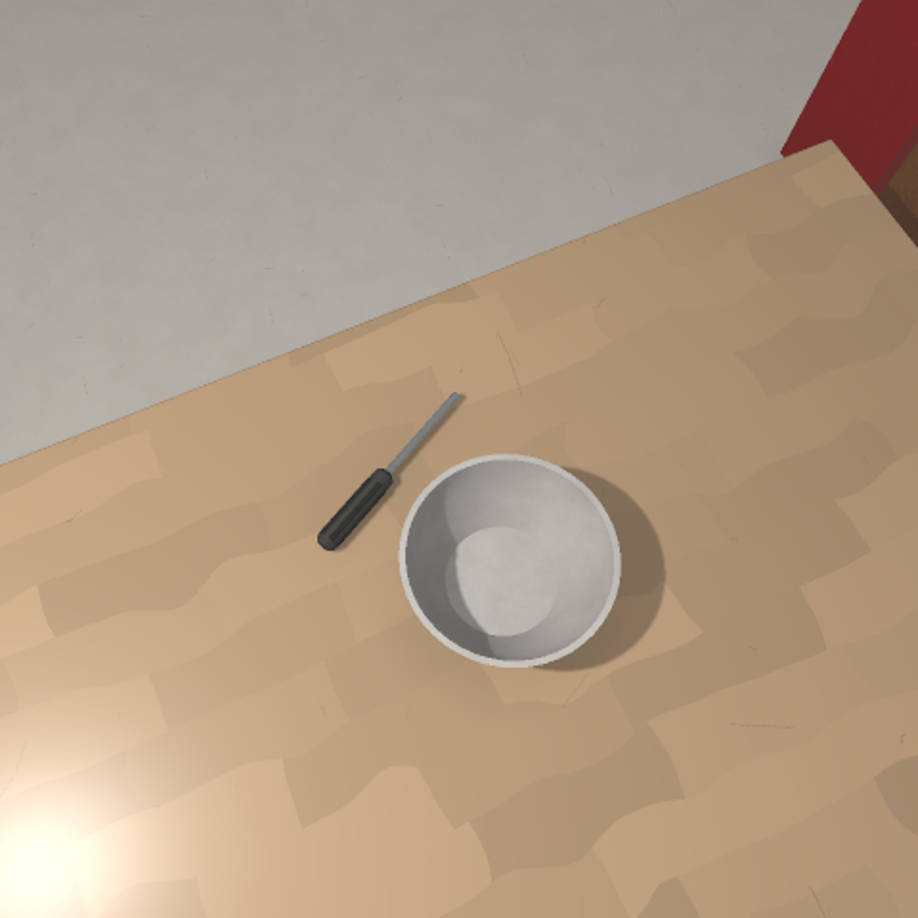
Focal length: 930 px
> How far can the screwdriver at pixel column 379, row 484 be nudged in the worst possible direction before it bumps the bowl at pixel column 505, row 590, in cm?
4.1
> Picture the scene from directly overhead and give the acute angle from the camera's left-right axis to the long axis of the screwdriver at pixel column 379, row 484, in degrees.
52
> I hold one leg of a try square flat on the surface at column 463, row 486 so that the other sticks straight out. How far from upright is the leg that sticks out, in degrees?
69
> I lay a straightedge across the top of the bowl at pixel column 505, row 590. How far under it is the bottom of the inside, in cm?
5.1
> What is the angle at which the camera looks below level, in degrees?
67
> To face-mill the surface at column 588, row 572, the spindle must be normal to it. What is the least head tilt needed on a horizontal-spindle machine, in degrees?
27
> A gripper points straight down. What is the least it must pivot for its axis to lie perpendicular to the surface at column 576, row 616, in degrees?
64
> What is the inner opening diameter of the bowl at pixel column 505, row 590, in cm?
11.5
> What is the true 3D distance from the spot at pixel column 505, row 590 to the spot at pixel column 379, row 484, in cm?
10.0
